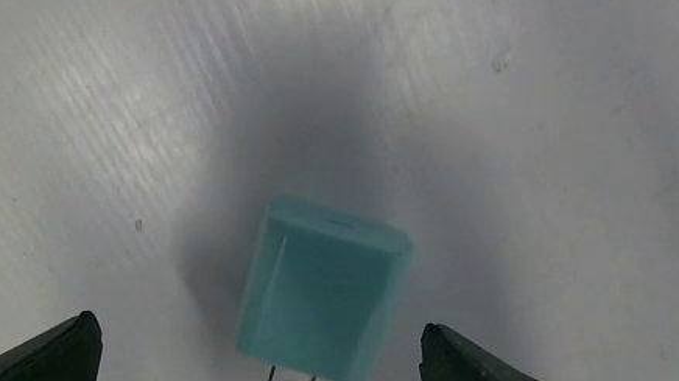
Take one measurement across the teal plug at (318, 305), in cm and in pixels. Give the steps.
True size ≈ 4.0 cm
Edge pixels: (247, 286), (386, 325)
Apparent size = sqrt((386 - 247)^2 + (325 - 286)^2) = 144 px
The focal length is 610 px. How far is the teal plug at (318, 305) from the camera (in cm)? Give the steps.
Depth = focal length * true size / apparent size = 610 * 4.0 / 144 = 16.9 cm
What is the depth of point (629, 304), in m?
0.19
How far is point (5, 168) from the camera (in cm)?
18.5
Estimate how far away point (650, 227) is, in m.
0.18
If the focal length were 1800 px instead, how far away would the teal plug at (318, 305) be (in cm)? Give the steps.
Depth = focal length * true size / apparent size = 1800 * 4.0 / 144 = 50.0 cm
